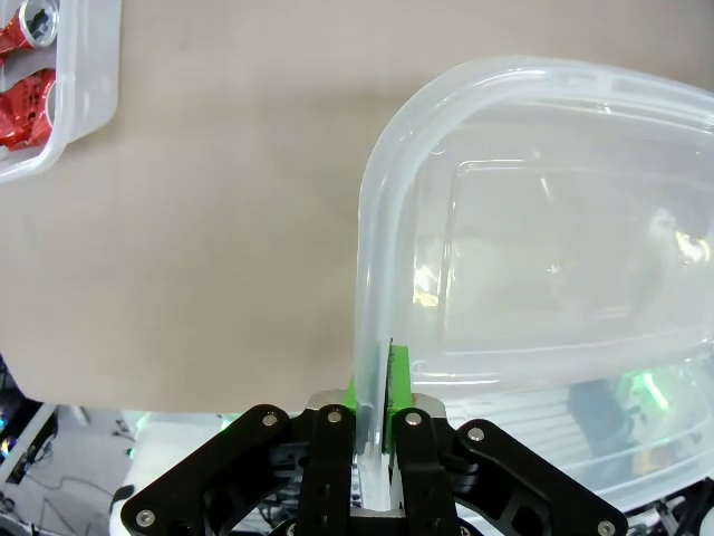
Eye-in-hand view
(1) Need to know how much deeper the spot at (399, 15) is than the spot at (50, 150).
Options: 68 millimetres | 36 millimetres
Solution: 68 millimetres
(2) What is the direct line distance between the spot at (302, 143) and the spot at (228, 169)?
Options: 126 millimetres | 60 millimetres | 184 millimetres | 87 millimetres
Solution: 60 millimetres
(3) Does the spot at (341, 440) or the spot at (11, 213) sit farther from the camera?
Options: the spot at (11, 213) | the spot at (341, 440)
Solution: the spot at (11, 213)
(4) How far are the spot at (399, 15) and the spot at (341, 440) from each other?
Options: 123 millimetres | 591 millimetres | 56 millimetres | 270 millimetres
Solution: 270 millimetres
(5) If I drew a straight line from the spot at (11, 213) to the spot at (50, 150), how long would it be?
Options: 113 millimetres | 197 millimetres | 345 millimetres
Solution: 197 millimetres
